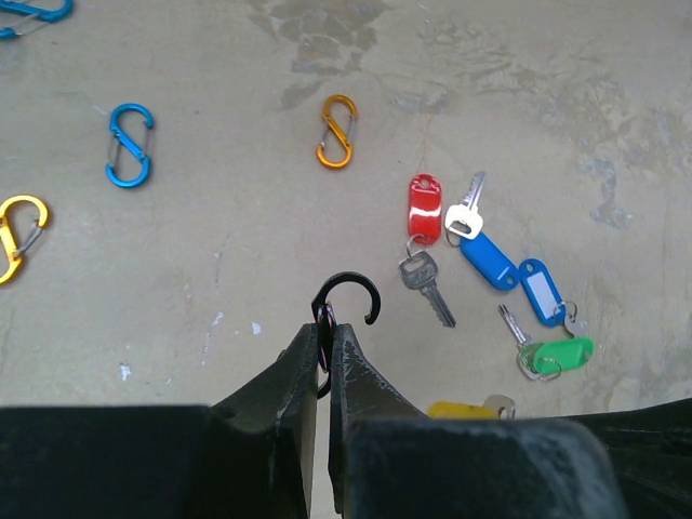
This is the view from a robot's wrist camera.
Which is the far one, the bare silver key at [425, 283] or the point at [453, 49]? The point at [453, 49]
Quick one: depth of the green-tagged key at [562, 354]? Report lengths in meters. Approx. 0.272 m
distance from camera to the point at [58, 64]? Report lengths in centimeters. Approx. 24.4 cm
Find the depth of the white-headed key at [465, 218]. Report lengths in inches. Approx. 11.1 in
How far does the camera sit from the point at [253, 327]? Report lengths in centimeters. Approx. 24.1 cm
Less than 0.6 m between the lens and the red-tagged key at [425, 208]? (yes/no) Yes
